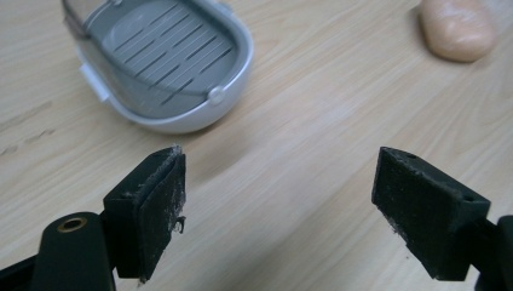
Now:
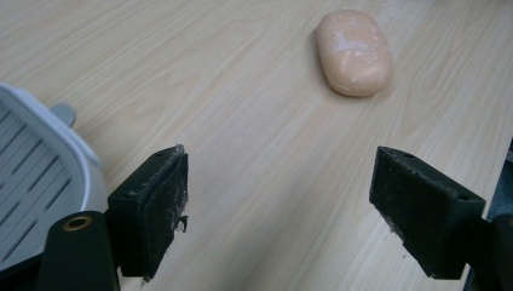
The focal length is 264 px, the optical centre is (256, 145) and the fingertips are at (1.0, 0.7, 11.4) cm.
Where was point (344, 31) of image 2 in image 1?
[452, 1]
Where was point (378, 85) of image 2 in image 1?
[483, 48]
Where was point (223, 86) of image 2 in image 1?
[330, 35]
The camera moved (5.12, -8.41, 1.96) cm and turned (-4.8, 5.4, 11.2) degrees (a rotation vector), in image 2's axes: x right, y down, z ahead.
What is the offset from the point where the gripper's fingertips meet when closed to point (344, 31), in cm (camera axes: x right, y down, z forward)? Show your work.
Match in image 1: (452, 1)
Lens distortion: small
Corrected for the turn = (452, 1) rotated by (4.8, -5.4, -11.2) degrees = (393, -53)
Shift in y = -53 - 31 = -84 px
Pixels from centre = -53 - 145 = -198 px
Depth = (focal length * move down - pixels from centre * move ahead) / shift = (264 * (-8.41) - (-198) * 1.96) / (-84) = (-2220.24 - (-388.08)) / (-84) = -1832.16 / (-84) = 21.8 cm
Right of the camera = (x - centre x) * depth / focal length = (344 - 256) * 21.8 / 264 = 7.3 cm
Down from the camera = (y - centre y) * depth / focal length = (31 - 145) * 21.8 / 264 = -9.4 cm
Offset = (right, down, depth) - fingertips = (7.3, -9.4, 21.8) - (1.0, 0.7, 11.4) = (6.3, -10.1, 10.4) cm
If I closed now, would that point be between the fingertips? no
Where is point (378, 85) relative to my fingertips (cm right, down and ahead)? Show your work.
Match in image 1: (483, 48)
Lens distortion: small
Corrected for the turn = (483, 48) rotated by (4.8, -5.4, -11.2) degrees = (427, -9)
Shift in y = -9 - 85 = -94 px
Pixels from centre = -9 - 145 = -154 px
Depth = (focal length * move down - pixels from centre * move ahead) / shift = (264 * (-8.41) - (-154) * 1.96) / (-94) = (-2220.24 - (-301.84)) / (-94) = -1918.4 / (-94) = 20.4 cm
Right of the camera = (x - centre x) * depth / focal length = (378 - 256) * 20.4 / 264 = 9.4 cm
Down from the camera = (y - centre y) * depth / focal length = (85 - 145) * 20.4 / 264 = -4.6 cm
Offset = (right, down, depth) - fingertips = (9.4, -4.6, 20.4) - (1.0, 0.7, 11.4) = (8.4, -5.3, 9.0) cm
If I closed now, would that point be between the fingertips? no
